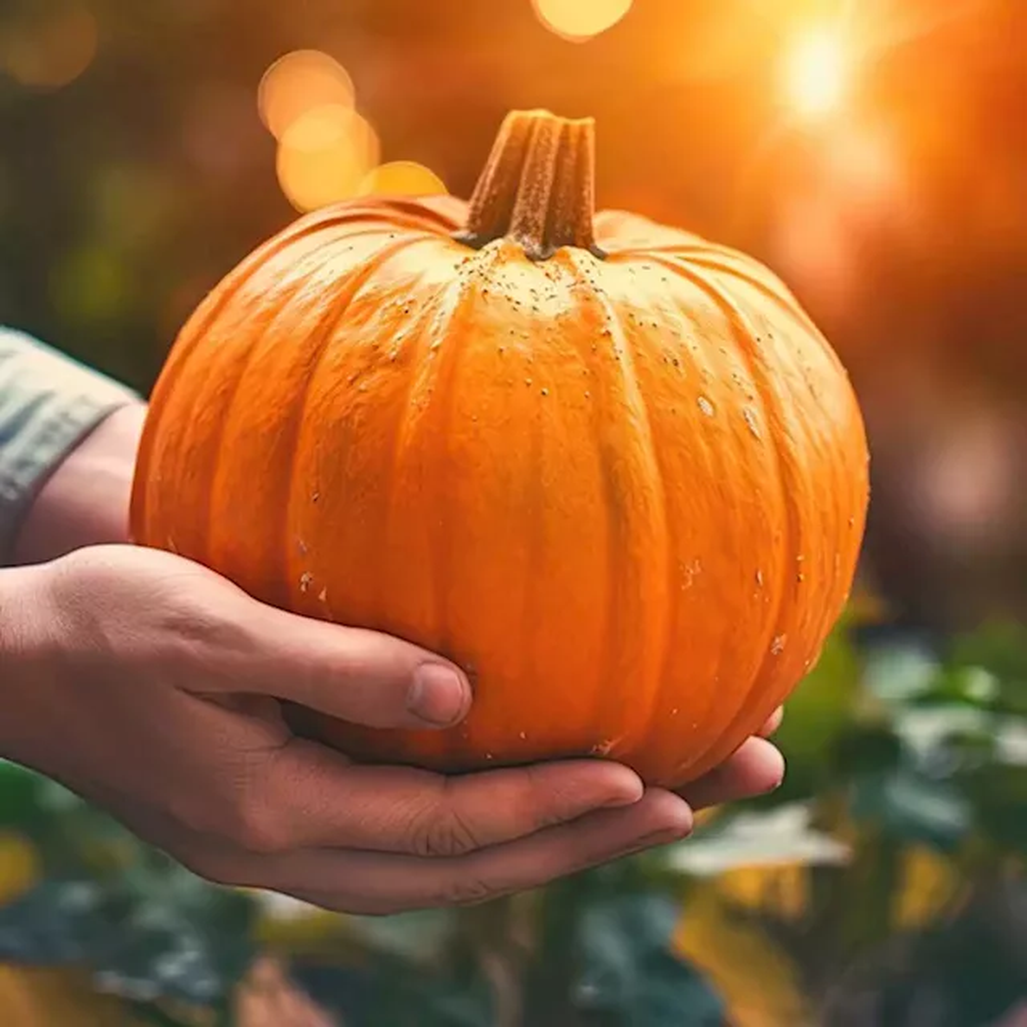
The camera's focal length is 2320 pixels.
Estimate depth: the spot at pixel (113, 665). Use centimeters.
61.3 cm
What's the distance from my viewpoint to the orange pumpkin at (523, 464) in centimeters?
58.3 cm
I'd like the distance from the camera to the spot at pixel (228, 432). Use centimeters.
61.4 cm
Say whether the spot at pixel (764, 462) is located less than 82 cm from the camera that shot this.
yes
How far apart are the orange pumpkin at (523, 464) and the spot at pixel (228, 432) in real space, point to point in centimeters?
8.4 cm
